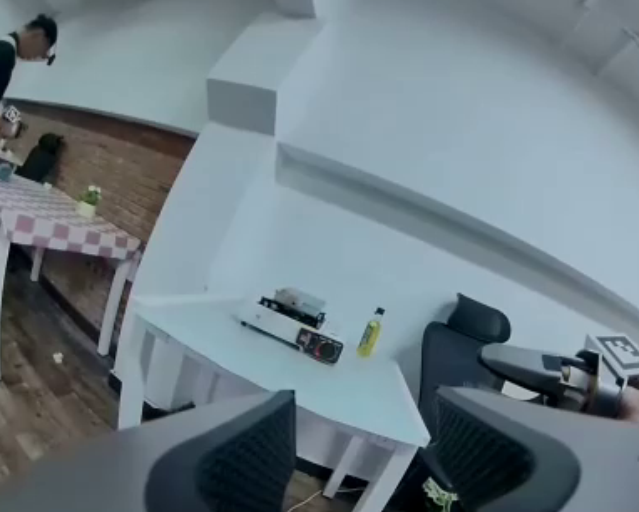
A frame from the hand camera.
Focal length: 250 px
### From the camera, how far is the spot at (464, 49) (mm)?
The z-distance from the camera to the spot at (464, 49) is 1030 millimetres.

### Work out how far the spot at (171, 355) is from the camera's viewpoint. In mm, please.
The estimated depth of the spot at (171, 355) from the camera is 1007 millimetres.

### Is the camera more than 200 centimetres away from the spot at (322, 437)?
no

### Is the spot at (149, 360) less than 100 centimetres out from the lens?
yes

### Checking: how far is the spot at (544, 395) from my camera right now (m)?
The estimated depth of the spot at (544, 395) from the camera is 0.146 metres.

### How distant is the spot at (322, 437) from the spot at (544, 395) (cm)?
The distance from the spot at (544, 395) to the spot at (322, 437) is 114.0 centimetres.

